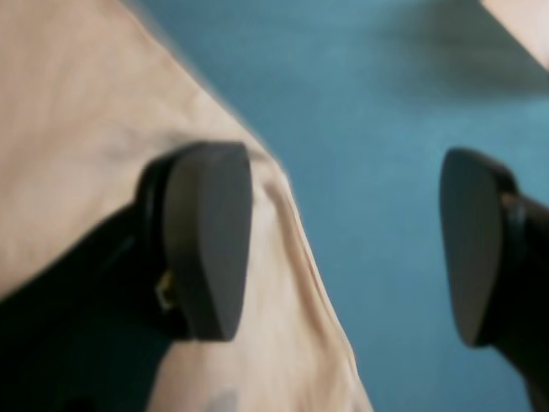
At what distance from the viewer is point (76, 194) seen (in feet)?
0.730

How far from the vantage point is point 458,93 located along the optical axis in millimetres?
227

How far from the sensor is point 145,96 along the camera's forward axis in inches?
9.09

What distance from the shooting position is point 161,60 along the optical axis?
234mm

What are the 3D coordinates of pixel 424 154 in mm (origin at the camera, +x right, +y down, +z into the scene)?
(75, -26, 221)

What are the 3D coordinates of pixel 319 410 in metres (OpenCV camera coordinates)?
(0.019, 0.086, 0.194)

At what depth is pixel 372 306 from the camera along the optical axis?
207 millimetres

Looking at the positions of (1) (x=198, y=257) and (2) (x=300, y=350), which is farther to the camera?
(2) (x=300, y=350)

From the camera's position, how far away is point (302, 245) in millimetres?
210

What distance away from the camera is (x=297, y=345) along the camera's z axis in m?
0.202

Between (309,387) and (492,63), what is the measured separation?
18.6 cm

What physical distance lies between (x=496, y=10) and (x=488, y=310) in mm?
218

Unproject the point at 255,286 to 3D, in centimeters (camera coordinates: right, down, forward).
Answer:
(-0.8, 3.5, 20.7)

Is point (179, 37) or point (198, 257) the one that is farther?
point (179, 37)

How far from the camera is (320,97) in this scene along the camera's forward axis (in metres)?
0.228

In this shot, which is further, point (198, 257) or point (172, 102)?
point (172, 102)

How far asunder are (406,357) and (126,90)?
7.13 inches

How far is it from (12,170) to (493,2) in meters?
0.254

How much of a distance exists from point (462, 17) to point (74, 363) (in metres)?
0.244

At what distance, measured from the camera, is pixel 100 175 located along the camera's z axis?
0.735ft

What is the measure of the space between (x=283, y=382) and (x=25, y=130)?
0.538ft
